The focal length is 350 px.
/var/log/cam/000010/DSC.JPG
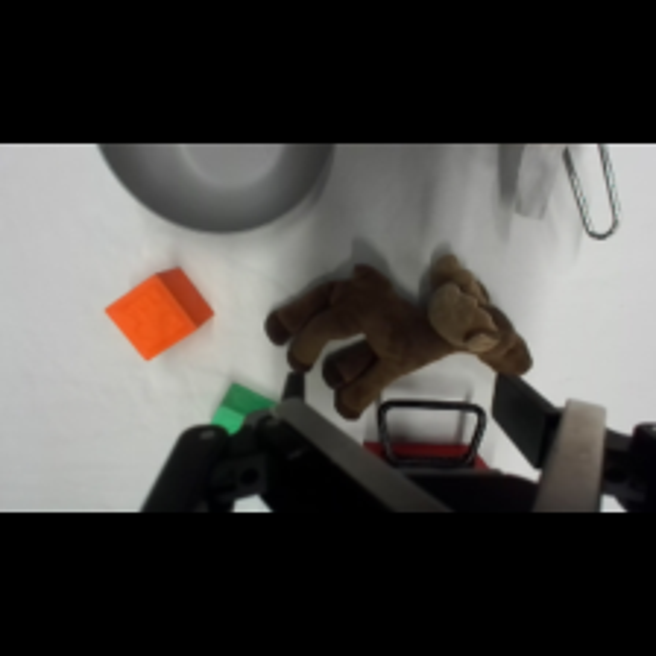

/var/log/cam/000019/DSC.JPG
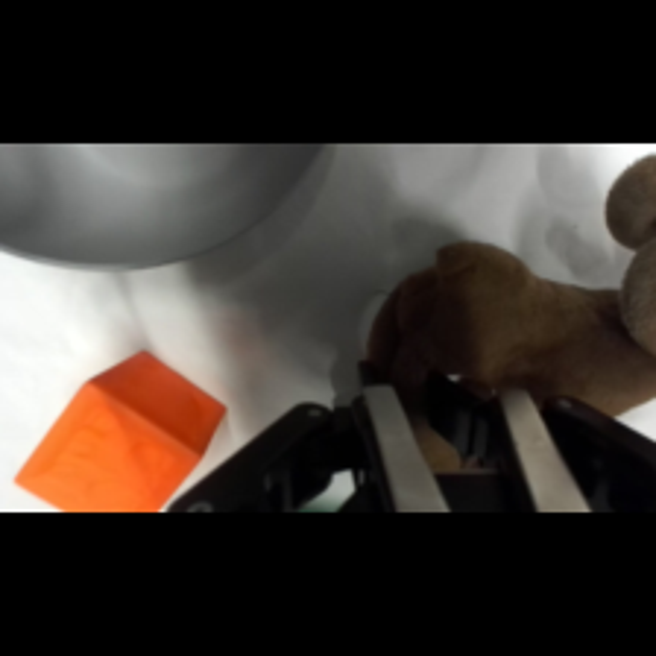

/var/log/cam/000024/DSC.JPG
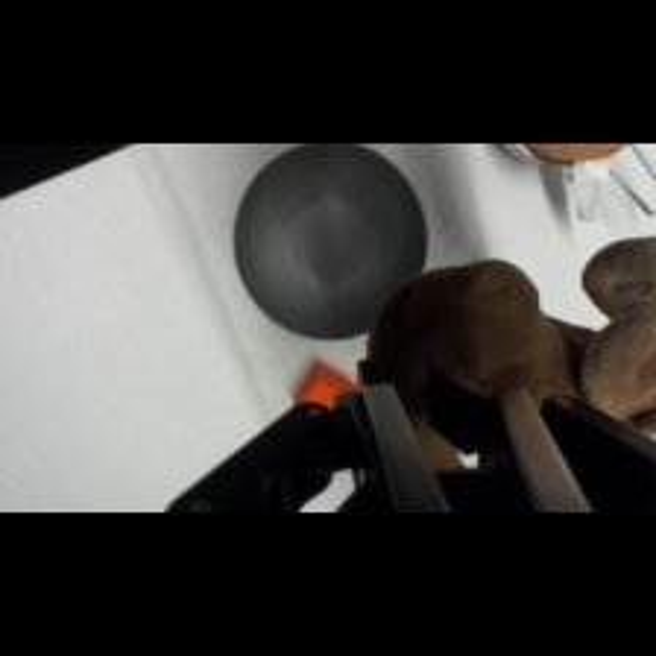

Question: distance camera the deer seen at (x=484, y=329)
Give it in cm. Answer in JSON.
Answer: {"result_cm": 13.8}

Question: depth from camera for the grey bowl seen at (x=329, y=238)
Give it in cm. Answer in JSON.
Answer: {"result_cm": 37.4}

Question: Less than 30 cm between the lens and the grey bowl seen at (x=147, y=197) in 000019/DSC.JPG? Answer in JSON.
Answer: {"result": true}

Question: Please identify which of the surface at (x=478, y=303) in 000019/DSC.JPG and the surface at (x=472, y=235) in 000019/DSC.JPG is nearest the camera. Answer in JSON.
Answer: {"result": "surface at (x=478, y=303) in 000019/DSC.JPG"}

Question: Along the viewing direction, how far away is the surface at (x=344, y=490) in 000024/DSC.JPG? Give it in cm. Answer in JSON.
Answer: {"result_cm": 45.5}

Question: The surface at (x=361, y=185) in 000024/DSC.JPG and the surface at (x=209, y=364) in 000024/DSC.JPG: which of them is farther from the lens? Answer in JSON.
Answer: {"result": "surface at (x=209, y=364) in 000024/DSC.JPG"}

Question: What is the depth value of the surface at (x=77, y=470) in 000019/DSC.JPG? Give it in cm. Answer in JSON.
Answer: {"result_cm": 14.7}

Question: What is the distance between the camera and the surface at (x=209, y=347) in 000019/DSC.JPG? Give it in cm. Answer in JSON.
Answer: {"result_cm": 19.1}

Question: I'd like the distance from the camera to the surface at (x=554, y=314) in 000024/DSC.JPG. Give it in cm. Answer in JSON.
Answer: {"result_cm": 40.9}

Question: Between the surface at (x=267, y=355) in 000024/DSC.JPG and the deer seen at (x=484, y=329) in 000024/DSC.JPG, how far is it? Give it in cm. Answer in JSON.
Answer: {"result_cm": 30.3}

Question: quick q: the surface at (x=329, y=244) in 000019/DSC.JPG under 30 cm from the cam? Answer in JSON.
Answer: {"result": true}

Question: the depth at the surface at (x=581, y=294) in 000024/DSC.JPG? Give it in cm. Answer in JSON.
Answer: {"result_cm": 40.5}

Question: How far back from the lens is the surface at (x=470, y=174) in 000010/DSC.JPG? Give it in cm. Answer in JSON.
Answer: {"result_cm": 32.1}

